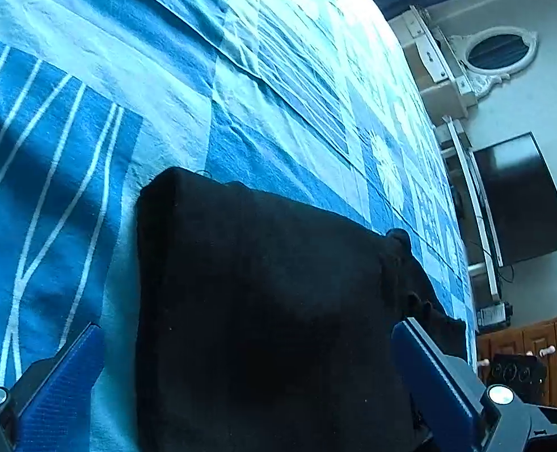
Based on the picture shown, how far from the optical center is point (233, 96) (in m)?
0.22

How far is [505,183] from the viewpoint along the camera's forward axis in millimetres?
1922

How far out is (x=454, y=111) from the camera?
2415 millimetres

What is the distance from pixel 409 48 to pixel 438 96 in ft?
1.89

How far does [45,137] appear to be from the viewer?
10.7 centimetres

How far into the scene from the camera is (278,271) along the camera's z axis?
0.16 meters

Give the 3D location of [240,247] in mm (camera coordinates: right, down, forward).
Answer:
(-16, 9, 144)

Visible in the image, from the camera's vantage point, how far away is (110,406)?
0.341 ft

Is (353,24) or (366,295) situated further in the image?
(353,24)

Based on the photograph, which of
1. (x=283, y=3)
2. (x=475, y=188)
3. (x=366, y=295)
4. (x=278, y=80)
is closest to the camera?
(x=366, y=295)

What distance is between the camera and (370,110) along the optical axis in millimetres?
532

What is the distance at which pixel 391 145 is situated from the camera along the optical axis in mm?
576

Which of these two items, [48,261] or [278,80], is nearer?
[48,261]

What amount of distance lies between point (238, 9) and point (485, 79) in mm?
2986

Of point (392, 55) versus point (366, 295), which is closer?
point (366, 295)

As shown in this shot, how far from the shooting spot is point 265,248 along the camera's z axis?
0.515 feet

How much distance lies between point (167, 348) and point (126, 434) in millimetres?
39

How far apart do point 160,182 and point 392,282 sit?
23.7 cm

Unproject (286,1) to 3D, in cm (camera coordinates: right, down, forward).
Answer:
(1.6, -29.1, 38.6)

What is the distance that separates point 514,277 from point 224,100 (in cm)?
233.6

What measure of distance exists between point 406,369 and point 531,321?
232.0cm

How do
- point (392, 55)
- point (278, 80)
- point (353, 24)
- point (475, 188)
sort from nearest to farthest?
point (278, 80) → point (353, 24) → point (392, 55) → point (475, 188)

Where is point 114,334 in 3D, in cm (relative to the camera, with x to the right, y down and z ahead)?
(-6.1, 4.1, 11.6)
